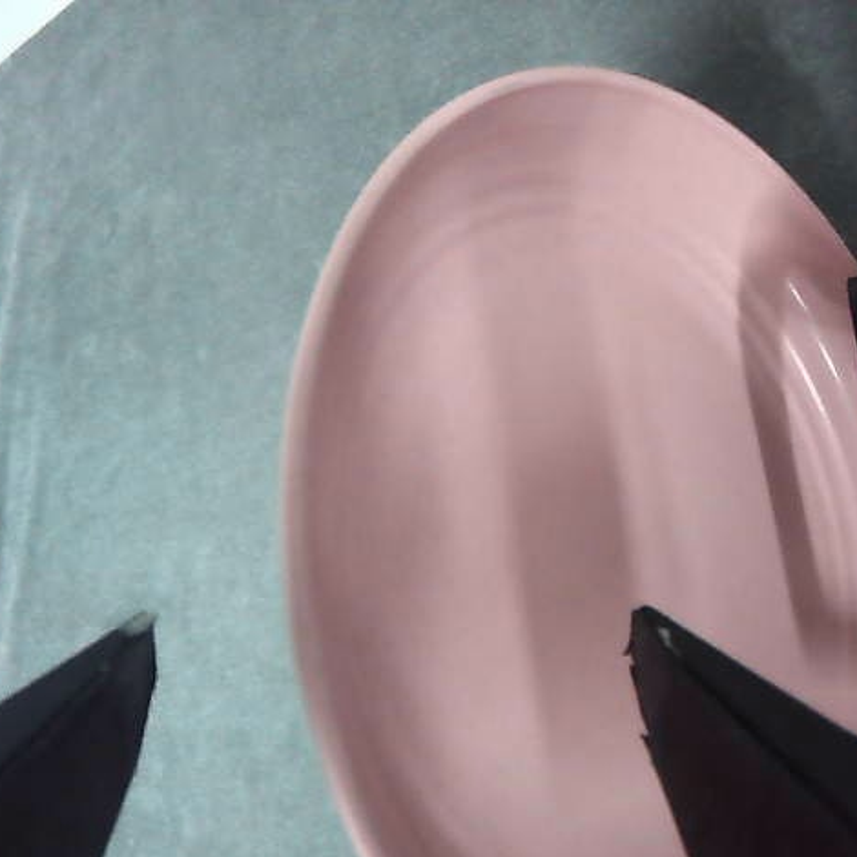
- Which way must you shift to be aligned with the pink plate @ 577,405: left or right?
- Right
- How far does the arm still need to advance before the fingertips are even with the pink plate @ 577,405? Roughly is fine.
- ~9 cm
